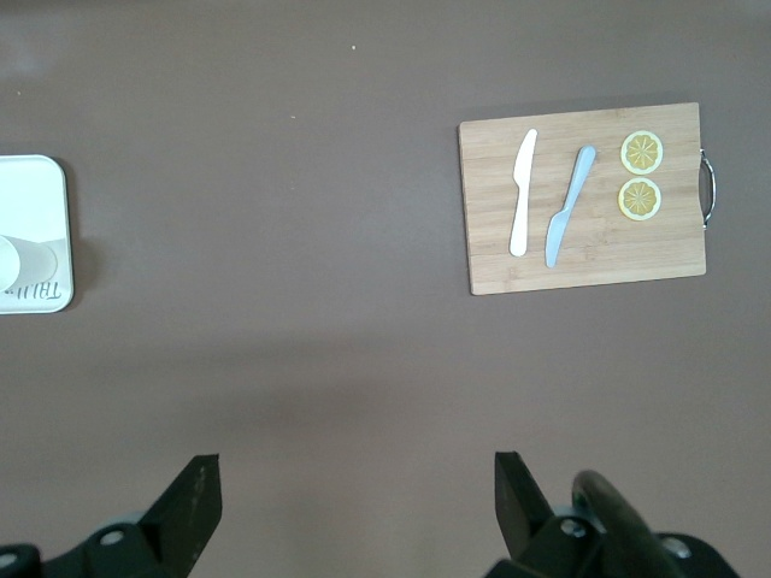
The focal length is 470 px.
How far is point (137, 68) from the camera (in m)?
0.645
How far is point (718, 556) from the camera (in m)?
0.094
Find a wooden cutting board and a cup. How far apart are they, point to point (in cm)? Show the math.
Wooden cutting board: at (608, 247), depth ≈ 65.3 cm
Cup: at (28, 264), depth ≈ 59.8 cm
Gap in the image plane ≈ 77.7 cm
Depth gap = 65.3 − 59.8 = 5.5 cm
Distance = √(gap in the image plane² + depth gap²) = √(77.7² + 5.5²) = 77.9 cm
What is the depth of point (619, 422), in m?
0.679
